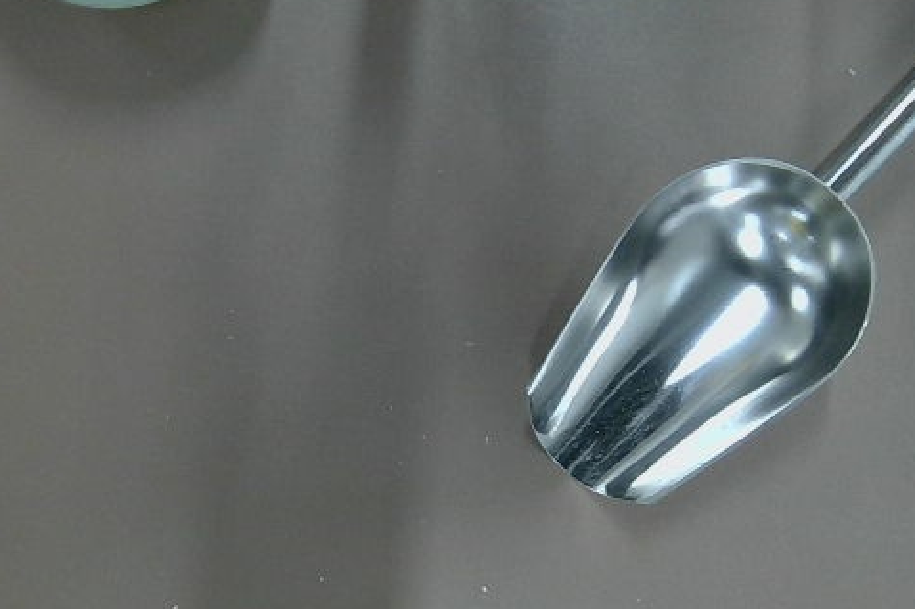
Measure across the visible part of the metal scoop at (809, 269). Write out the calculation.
True size ≈ 8.3 cm
Edge pixels: (733, 159), (856, 337)
Size in pixels = sqrt((856 - 733)^2 + (337 - 159)^2) = 216 px
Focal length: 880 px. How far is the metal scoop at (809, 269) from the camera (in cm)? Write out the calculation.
Depth = focal length * true size / size in pixels = 880 * 8.3 / 216 = 33.8 cm
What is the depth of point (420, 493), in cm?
38.3
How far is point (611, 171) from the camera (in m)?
0.387
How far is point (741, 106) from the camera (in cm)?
38.6
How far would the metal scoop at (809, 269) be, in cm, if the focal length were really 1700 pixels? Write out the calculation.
Depth = focal length * true size / size in pixels = 1700 * 8.3 / 216 = 65.3 cm
